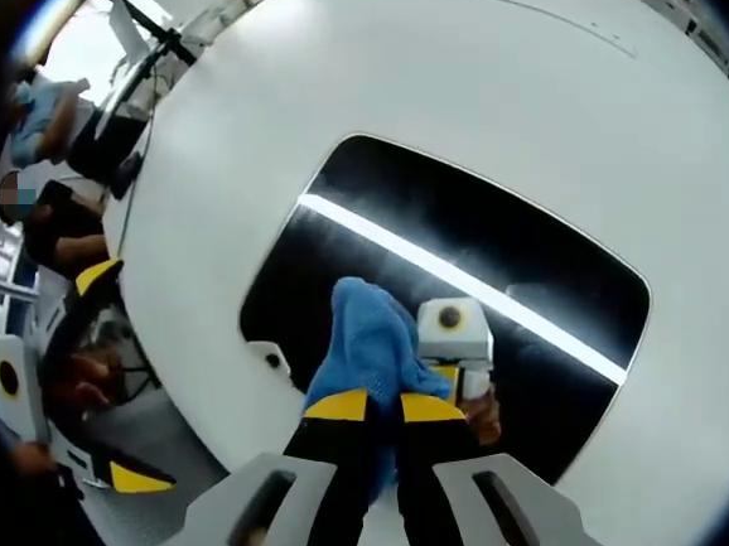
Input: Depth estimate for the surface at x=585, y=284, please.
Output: 105 mm
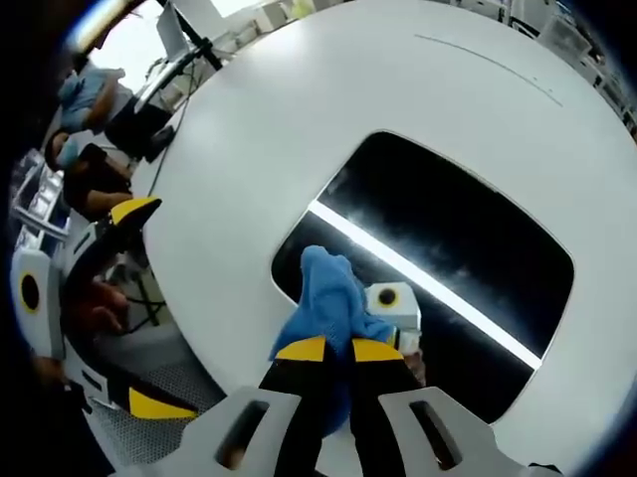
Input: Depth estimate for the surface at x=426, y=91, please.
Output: 170 mm
